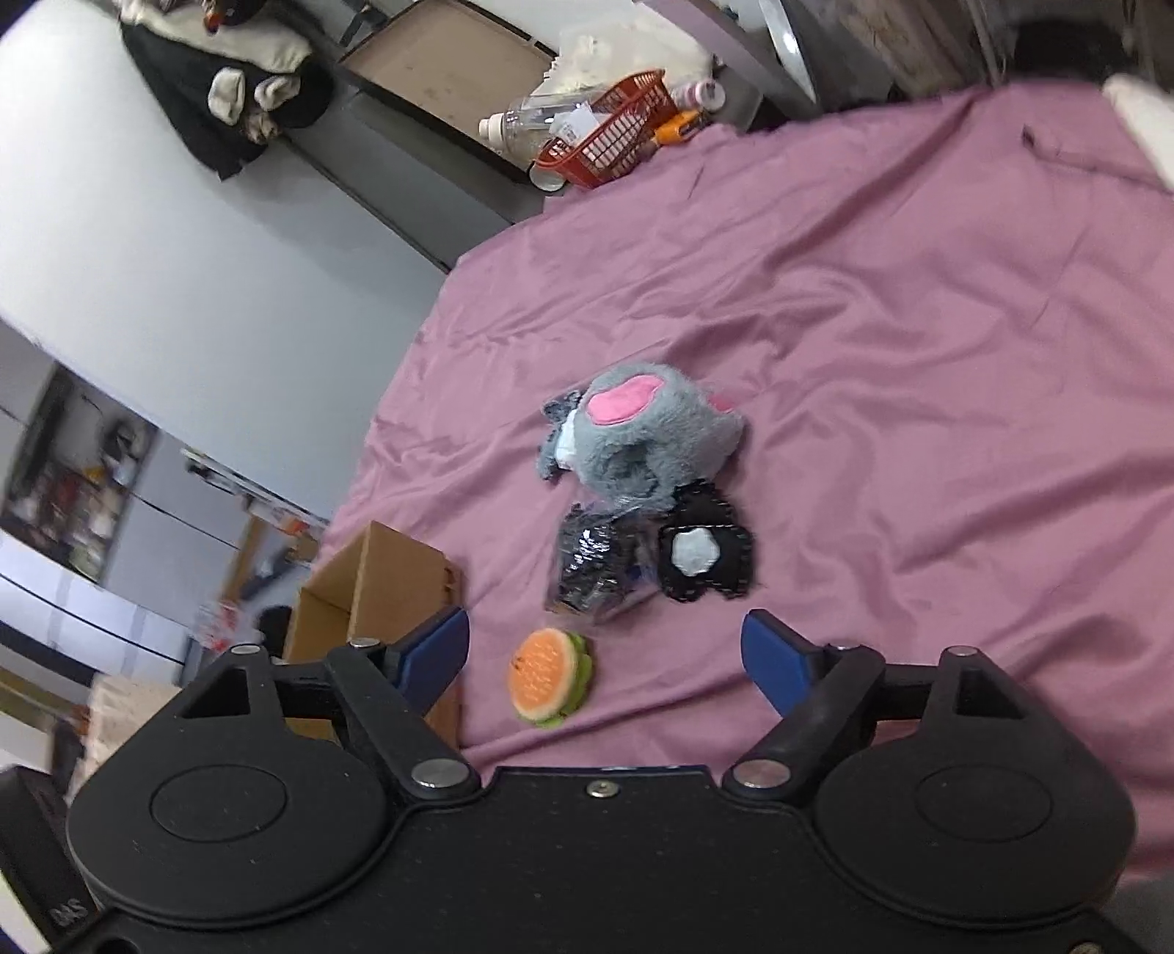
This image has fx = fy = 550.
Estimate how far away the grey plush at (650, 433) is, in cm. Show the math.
True size ≈ 8.2 cm
Endpoints: (604, 500), (689, 378)
Size in the image = √((689 - 604)² + (500 - 378)²) = 149 px
Distance from the camera = focal length × true size / size in the image = 550 × 8.2 / 149 = 30.3 cm
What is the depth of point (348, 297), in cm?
146.7
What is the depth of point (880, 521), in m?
0.241
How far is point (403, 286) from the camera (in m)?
1.597
